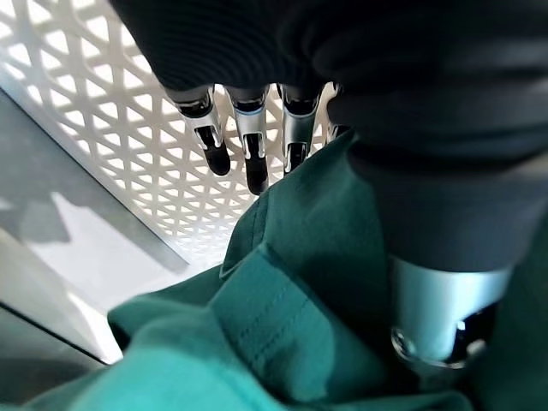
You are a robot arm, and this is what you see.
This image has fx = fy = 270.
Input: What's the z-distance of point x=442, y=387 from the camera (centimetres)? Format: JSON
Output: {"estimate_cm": 9.3}
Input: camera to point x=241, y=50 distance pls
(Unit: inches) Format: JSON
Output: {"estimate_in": 2.7}
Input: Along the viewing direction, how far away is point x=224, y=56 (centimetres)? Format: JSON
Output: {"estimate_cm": 7.0}
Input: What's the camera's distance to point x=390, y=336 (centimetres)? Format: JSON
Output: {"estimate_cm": 7.6}
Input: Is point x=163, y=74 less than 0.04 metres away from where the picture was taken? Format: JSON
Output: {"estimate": false}
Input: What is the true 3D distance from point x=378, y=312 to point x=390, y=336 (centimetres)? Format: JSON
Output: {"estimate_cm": 0.7}
